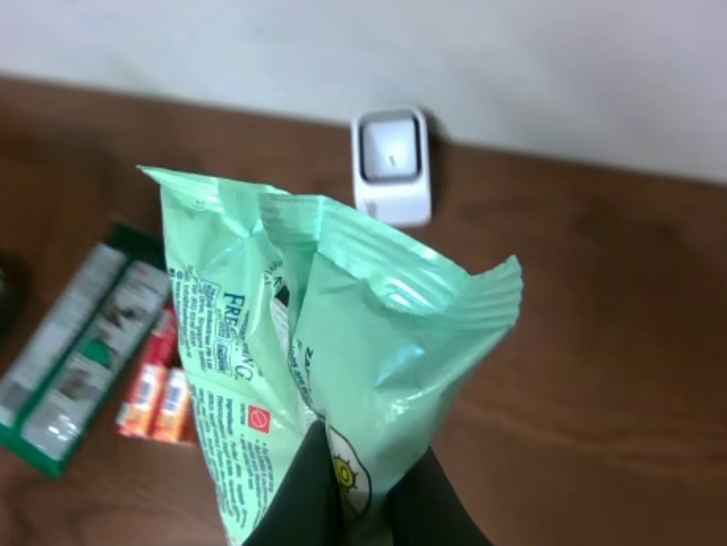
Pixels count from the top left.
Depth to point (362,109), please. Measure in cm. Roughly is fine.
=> 69 centimeters
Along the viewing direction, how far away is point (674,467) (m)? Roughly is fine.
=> 0.49 meters
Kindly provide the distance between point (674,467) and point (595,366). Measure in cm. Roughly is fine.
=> 12 centimeters
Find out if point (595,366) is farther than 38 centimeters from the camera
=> Yes
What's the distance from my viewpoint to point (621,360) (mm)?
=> 542 millimeters
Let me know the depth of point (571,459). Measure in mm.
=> 508 millimeters
